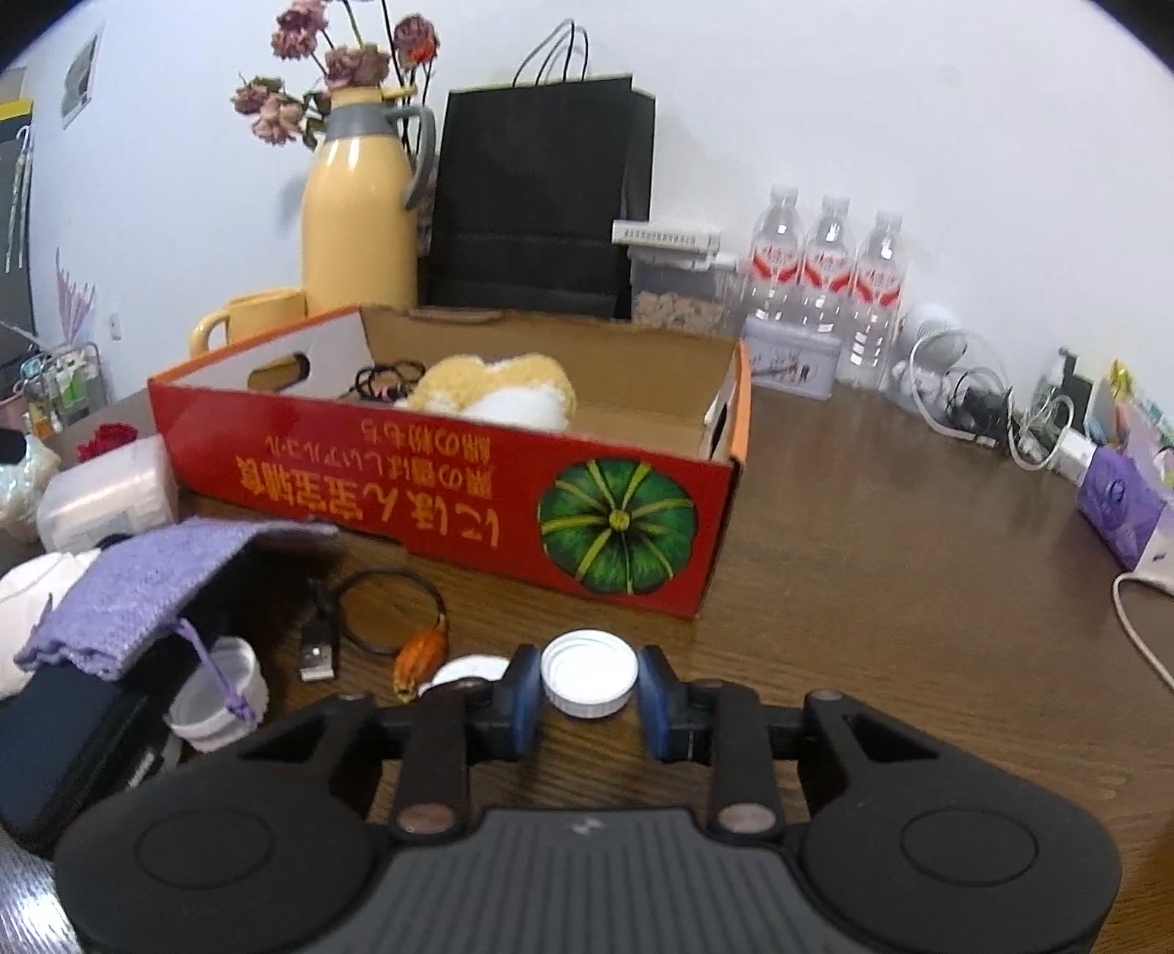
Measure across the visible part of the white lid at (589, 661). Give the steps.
Actual size ≈ 2.5 cm
Edges: (589, 630), (589, 718)
Apparent size = 718 − 630 = 88 px
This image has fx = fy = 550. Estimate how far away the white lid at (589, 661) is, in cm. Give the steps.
Depth = focal length × actual size / apparent size = 550 × 2.5 / 88 = 15.6 cm
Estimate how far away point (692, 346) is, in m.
0.370
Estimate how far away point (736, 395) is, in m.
0.253
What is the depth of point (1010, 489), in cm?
38.1
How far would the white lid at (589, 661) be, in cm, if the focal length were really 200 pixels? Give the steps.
Depth = focal length × actual size / apparent size = 200 × 2.5 / 88 = 5.7 cm
